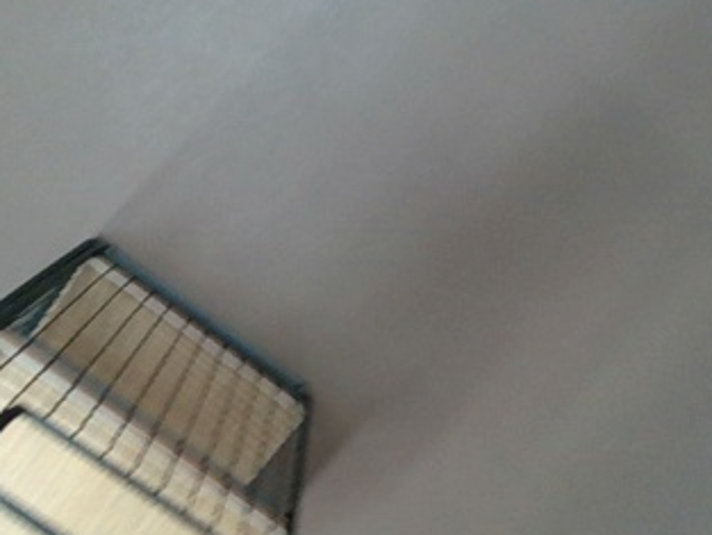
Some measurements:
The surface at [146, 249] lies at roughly 20 inches from the camera.
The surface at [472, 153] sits 19 inches from the camera.
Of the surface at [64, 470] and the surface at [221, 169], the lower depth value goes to the surface at [64, 470].
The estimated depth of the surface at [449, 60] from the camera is 19 inches.
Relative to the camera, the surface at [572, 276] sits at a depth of 20 inches.
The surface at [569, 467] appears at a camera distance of 21 inches.
